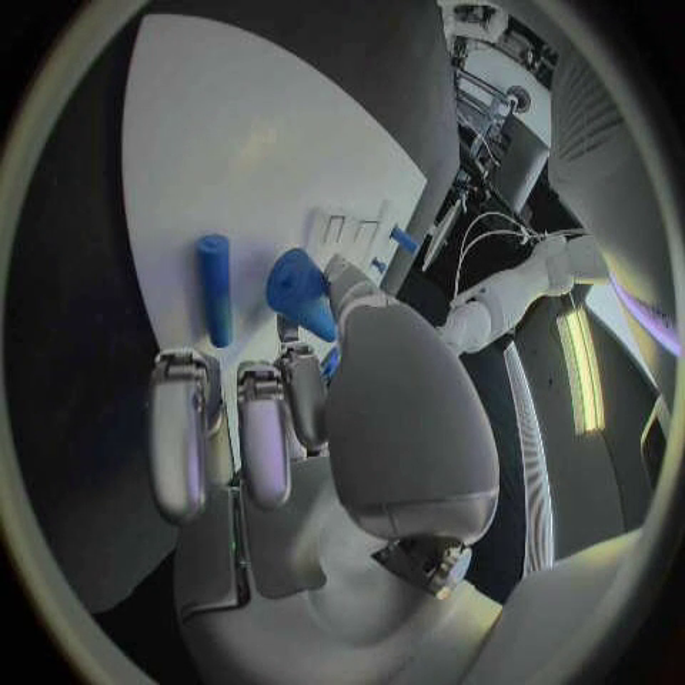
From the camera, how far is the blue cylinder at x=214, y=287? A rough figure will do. 7 cm
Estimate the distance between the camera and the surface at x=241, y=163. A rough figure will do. 7 cm
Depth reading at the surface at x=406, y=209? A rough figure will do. 27 cm
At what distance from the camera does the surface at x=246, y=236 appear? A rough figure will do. 9 cm
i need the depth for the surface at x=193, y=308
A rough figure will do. 8 cm
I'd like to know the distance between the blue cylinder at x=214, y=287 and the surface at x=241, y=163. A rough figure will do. 5 cm
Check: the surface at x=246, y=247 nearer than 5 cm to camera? no
